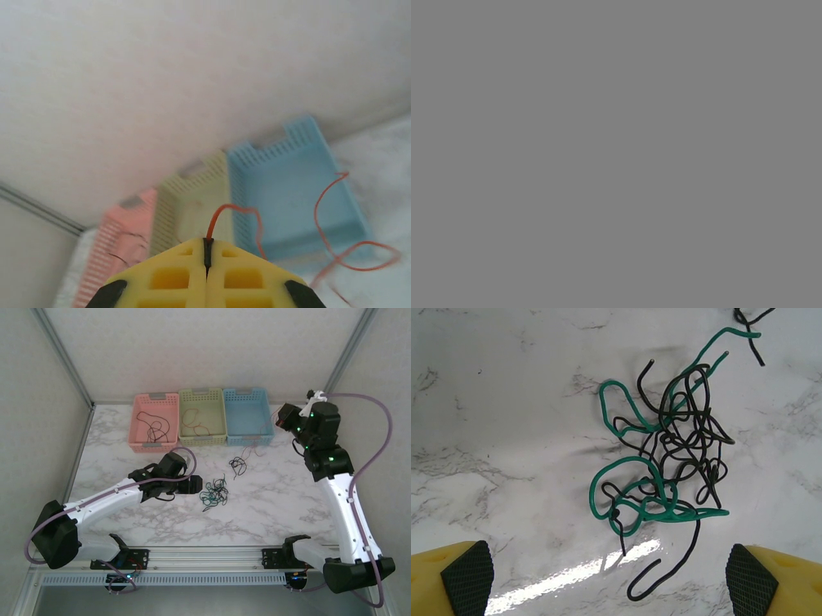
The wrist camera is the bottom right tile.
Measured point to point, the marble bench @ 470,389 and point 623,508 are 121mm apart.
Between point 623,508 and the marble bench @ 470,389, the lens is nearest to the marble bench @ 470,389.
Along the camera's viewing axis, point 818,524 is 309mm out.
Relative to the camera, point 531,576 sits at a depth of 193mm.
